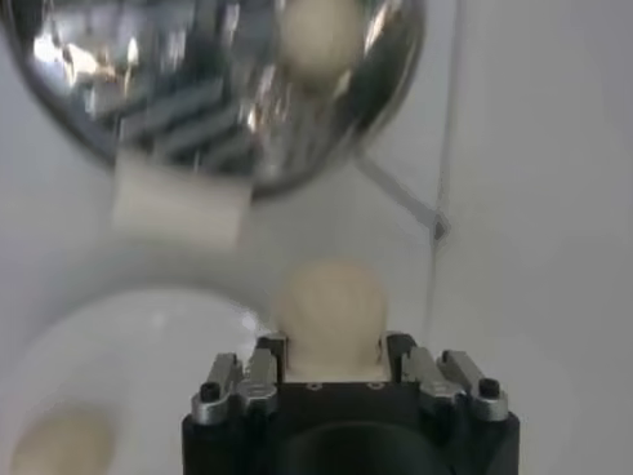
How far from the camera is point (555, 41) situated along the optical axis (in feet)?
2.205

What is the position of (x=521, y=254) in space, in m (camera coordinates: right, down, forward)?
(0.303, 0.026, 0.626)

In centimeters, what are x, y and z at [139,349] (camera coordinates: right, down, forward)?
(-18.0, 11.4, 42.9)

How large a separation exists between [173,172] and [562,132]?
0.637m

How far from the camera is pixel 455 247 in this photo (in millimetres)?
582

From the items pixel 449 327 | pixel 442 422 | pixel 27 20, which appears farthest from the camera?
pixel 449 327

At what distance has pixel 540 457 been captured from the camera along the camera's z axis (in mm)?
614

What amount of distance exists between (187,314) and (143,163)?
21.4cm

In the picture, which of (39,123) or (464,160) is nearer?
(39,123)

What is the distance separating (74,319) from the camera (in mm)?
394

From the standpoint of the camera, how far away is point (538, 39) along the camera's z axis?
0.658 meters

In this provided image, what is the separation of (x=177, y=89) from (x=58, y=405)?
31.6 centimetres

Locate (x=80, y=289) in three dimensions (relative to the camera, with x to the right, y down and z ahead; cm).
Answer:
(-23.6, 5.2, 42.0)

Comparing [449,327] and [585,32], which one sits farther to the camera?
[585,32]

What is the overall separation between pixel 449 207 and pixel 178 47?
0.404 metres

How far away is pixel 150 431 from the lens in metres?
0.429

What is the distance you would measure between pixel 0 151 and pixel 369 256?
1.346ft

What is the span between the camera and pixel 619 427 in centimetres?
68.6

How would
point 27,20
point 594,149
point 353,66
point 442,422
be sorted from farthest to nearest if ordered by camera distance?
point 594,149
point 353,66
point 27,20
point 442,422

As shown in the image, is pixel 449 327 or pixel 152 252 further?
pixel 449 327

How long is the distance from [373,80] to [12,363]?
0.415 metres

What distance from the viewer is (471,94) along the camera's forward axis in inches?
24.11

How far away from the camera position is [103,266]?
1.409ft
